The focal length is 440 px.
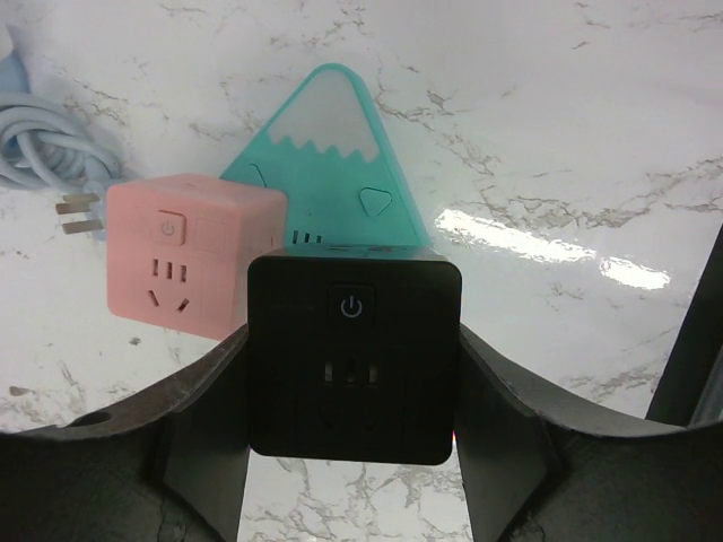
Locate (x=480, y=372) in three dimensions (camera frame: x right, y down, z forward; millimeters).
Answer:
(28, 23, 102)

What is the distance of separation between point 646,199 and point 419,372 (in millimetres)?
201

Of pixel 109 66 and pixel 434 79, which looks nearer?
pixel 434 79

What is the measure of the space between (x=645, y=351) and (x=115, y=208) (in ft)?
0.926

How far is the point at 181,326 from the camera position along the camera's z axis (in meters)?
0.190

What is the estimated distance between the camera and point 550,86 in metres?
0.245

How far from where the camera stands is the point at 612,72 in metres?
0.241

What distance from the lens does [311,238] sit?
230 millimetres

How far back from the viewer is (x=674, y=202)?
24.3cm

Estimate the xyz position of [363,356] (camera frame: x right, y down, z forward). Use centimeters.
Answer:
(0.1, 2.3, 12.2)

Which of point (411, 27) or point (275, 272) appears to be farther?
point (411, 27)

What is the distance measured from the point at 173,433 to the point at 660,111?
282mm

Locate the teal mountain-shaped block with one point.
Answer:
[328,147]

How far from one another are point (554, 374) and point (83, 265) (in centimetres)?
30.2

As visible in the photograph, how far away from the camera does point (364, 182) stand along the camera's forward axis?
21.9cm

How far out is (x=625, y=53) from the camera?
9.44 inches

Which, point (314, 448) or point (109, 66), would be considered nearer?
point (314, 448)

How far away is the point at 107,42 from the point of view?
0.271 metres
